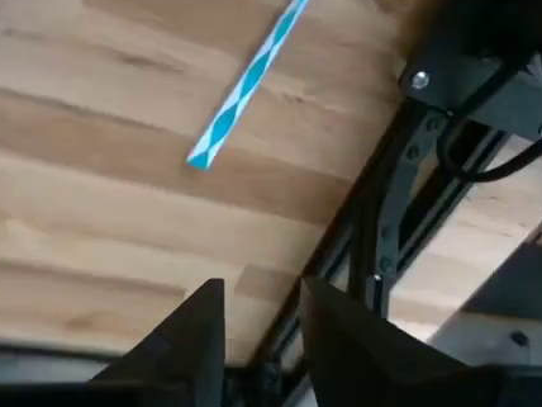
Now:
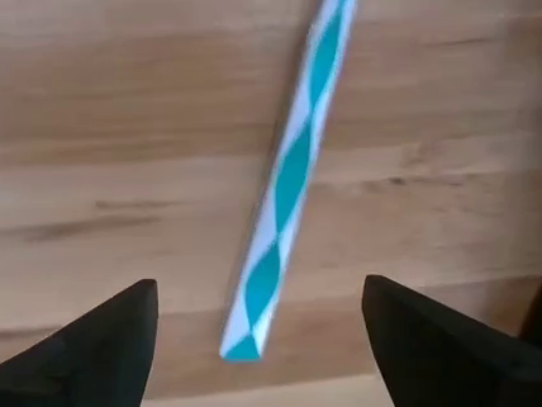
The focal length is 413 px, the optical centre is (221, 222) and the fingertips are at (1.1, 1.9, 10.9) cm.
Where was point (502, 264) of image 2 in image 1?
[336, 168]
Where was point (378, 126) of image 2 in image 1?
[298, 68]
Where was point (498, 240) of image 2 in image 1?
[337, 152]
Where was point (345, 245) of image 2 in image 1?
[266, 124]
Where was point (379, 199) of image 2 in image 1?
[289, 107]
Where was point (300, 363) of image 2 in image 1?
[224, 189]
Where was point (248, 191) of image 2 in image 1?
[229, 77]
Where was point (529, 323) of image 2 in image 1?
[343, 208]
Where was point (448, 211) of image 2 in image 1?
[318, 126]
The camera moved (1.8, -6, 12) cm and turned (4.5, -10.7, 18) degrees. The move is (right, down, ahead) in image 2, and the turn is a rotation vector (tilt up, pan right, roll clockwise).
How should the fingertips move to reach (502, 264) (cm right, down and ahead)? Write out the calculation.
Match in image 1: (336, 168)
Lens distortion: small
Without the rotation = (336, 168) rotated by (-4.5, 10.7, -18) degrees = (402, 151)
Parallax in y = 151 - 264 = -113 px
Pixels from centre = 151 - 222 = -71 px
Depth = (focal length * move down - pixels from centre * move ahead) / parallax = (413 * (-6) - (-71) * 12) / (-113) = (-2478 - (-852)) / (-113) = -1626 / (-113) = 14.4 cm
Right of the camera = (x - centre x) * depth / focal length = (502 - 221) * 14.4 / 413 = 9.8 cm
Down from the camera = (y - centre y) * depth / focal length = (264 - 222) * 14.4 / 413 = 1.5 cm
Offset = (right, down, depth) - fingertips = (9.8, 1.5, 14.4) - (1.1, 1.9, 10.9) = (8.7, -0.4, 3.5) cm
If I closed now, would that point be between the fingertips? no
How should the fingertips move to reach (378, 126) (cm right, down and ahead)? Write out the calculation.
Match in image 1: (298, 68)
Lens distortion: small
Without the rotation = (298, 68) rotated by (-4.5, 10.7, -18) degrees = (329, 70)
Parallax in y = 70 - 126 = -56 px
Pixels from centre = 70 - 222 = -152 px
Depth = (focal length * move down - pixels from centre * move ahead) / parallax = (413 * (-6) - (-152) * 12) / (-56) = (-2478 - (-1824)) / (-56) = -654 / (-56) = 11.7 cm
Right of the camera = (x - centre x) * depth / focal length = (378 - 221) * 11.7 / 413 = 4.4 cm
Down from the camera = (y - centre y) * depth / focal length = (126 - 222) * 11.7 / 413 = -2.7 cm
Offset = (right, down, depth) - fingertips = (4.4, -2.7, 11.7) - (1.1, 1.9, 10.9) = (3.3, -4.6, 0.8) cm
If I closed now, would that point be between the fingertips? no
